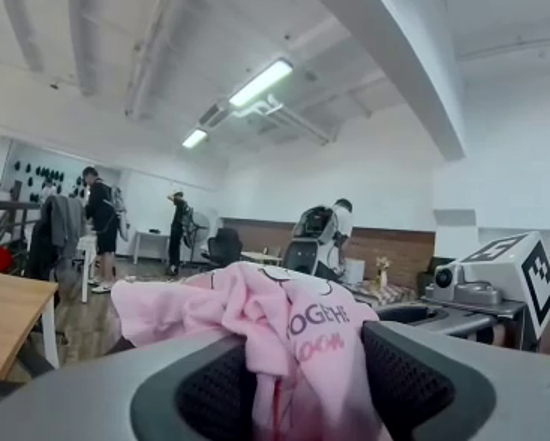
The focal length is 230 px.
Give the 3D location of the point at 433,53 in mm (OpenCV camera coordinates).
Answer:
(1022, -1134, 1057)

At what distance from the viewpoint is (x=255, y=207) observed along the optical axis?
14.955 ft

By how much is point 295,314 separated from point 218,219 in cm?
574.3

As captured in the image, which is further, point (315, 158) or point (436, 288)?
point (315, 158)

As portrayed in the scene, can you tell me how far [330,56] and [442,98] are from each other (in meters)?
1.596

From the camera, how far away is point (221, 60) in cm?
280.4

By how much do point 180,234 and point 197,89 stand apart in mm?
2777

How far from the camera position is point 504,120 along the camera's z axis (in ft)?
4.642

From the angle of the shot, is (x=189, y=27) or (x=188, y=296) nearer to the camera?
(x=188, y=296)

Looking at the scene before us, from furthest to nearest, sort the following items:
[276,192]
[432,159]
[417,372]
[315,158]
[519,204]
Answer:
[276,192] → [315,158] → [432,159] → [519,204] → [417,372]

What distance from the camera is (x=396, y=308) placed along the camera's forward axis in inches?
6.31

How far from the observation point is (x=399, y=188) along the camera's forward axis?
2426 millimetres

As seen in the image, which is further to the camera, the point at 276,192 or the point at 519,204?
the point at 276,192

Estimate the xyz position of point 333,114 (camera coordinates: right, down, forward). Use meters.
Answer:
(0.875, -1.657, 3.229)

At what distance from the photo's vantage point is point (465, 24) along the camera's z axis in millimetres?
1188

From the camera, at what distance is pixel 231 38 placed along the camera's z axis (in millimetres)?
2365

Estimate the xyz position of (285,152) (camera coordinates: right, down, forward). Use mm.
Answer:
(179, -1292, 4183)

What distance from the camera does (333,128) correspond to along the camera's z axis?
3.407 m

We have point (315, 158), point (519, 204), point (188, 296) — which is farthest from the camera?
point (315, 158)

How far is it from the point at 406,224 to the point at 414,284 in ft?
2.248

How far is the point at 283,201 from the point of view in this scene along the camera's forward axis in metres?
3.974

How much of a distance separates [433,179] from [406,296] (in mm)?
1251

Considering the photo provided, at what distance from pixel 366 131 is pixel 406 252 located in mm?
1803
